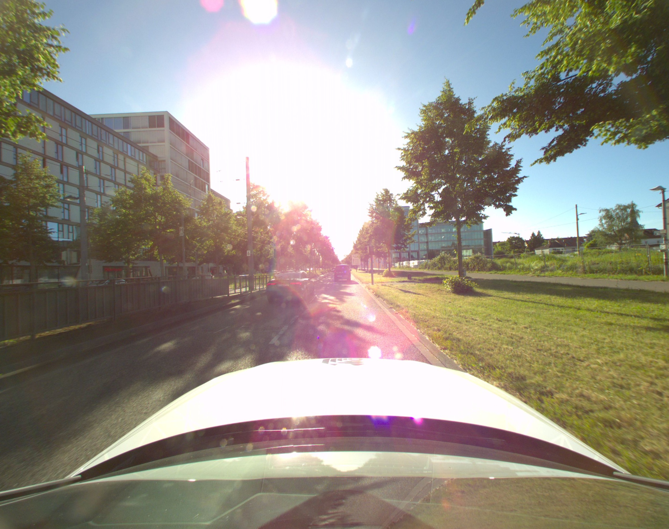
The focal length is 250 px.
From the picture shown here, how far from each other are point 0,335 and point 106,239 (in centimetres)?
3561

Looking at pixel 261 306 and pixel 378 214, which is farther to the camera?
pixel 378 214

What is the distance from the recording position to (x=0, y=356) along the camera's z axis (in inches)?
146

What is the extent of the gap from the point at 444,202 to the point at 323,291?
8.88m

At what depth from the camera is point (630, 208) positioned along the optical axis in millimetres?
50490

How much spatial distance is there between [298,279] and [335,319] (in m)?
3.64

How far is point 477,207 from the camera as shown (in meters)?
12.5

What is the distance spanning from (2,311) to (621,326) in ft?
38.4

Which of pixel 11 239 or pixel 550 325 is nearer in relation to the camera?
pixel 550 325

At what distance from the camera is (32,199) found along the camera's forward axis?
2310cm

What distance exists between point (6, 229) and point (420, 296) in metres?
34.7

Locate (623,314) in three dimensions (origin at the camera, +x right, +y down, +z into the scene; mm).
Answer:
(7538, 1338, 6646)

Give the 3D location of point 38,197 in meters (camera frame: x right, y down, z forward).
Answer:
(-27.20, -5.87, 22.68)

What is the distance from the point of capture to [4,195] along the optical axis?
22.7 m

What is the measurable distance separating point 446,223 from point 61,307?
16383 mm

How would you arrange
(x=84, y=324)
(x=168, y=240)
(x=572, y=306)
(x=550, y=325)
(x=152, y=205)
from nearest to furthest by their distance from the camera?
(x=84, y=324), (x=550, y=325), (x=572, y=306), (x=152, y=205), (x=168, y=240)

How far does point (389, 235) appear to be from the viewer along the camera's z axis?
1184 inches

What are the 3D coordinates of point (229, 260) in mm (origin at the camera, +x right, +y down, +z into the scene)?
(-26709, -696, 60796)

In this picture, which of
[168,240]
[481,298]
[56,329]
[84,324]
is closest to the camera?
[56,329]

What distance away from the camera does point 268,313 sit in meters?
8.72

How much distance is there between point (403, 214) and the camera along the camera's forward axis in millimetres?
31784

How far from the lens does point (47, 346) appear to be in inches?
170

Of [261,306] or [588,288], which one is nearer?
[261,306]
